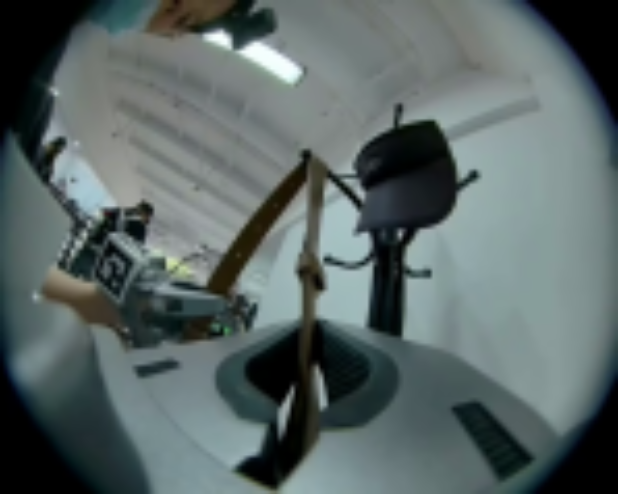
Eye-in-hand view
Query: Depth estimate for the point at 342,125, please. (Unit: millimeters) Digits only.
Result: 1587
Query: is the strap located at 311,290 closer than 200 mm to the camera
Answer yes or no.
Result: yes
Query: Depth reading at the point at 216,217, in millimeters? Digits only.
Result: 4042
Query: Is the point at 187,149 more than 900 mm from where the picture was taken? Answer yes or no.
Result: yes
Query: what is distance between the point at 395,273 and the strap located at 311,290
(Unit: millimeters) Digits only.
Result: 176
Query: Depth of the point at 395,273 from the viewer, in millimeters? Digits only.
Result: 203
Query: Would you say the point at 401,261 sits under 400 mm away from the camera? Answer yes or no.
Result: yes
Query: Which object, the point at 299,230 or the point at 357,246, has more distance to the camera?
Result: point at 299,230
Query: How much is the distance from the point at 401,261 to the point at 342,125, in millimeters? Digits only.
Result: 2153
